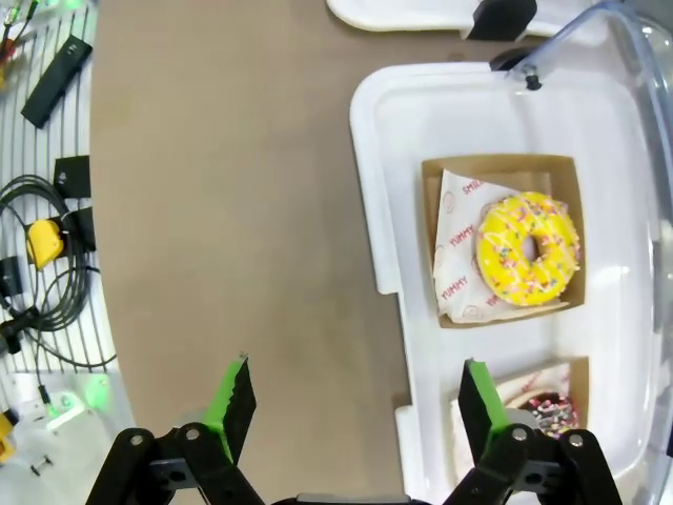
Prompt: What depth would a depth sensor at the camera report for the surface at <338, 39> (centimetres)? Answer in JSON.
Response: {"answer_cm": 29.9}

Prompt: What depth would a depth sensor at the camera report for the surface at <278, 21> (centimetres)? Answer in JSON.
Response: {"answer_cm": 29.7}

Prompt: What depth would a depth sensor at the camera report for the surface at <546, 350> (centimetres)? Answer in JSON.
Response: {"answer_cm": 31.6}

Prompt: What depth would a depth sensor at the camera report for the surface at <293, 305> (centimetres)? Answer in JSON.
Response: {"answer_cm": 31.5}

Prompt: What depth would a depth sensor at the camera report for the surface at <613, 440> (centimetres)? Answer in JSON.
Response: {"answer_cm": 32.8}

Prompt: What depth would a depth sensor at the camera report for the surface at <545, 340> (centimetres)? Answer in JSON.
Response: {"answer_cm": 31.5}

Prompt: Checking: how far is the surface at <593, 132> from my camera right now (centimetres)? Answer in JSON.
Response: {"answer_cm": 30.4}

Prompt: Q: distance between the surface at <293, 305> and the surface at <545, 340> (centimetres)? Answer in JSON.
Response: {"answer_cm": 23.4}

